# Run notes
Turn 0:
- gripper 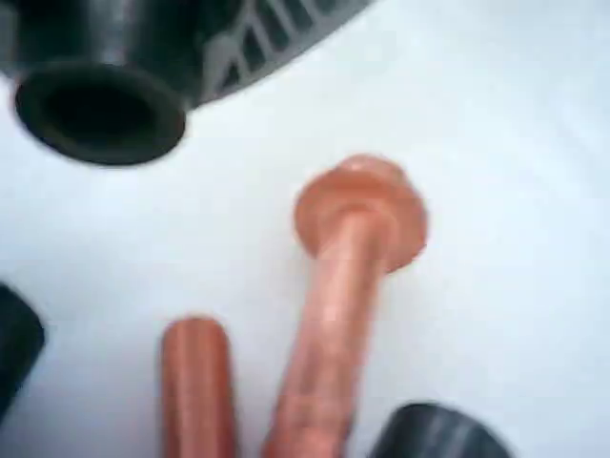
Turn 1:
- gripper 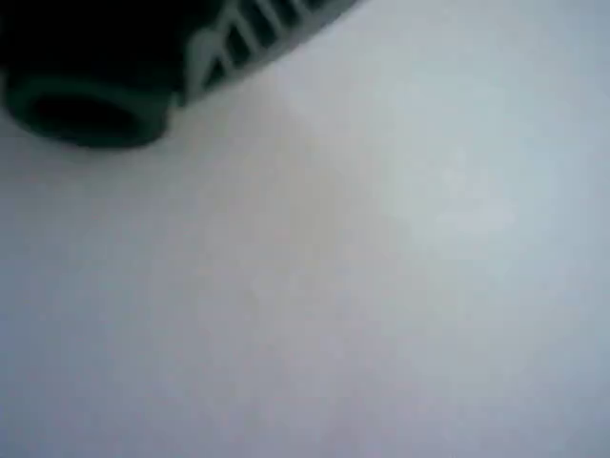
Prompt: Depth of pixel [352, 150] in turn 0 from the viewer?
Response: 5.6 in.

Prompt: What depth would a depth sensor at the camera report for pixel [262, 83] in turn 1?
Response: 4.3 in.

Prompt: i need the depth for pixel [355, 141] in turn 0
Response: 5.5 in.

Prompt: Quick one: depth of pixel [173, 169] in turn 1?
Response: 4.6 in.

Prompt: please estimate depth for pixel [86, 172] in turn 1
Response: 4.6 in.

